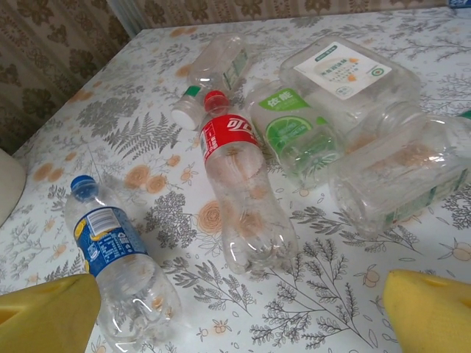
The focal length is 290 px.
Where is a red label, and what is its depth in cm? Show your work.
Pixel: (226, 129)
Endpoints: (201, 142), (251, 126)
Size in pixels = √((251 − 201)² + (142 − 126)²) = 52 px
Physical size ≈ 5.6 cm
Depth = focal length × physical size ÷ size in pixels = 290 × 5.6 ÷ 52 = 31.2 cm
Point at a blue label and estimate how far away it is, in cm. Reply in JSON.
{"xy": [105, 234], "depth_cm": 26.9}
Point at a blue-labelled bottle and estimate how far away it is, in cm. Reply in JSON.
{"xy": [141, 307], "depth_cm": 23.2}
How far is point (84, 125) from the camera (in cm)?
53.6
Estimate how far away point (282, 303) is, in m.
0.24
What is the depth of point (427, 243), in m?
0.23
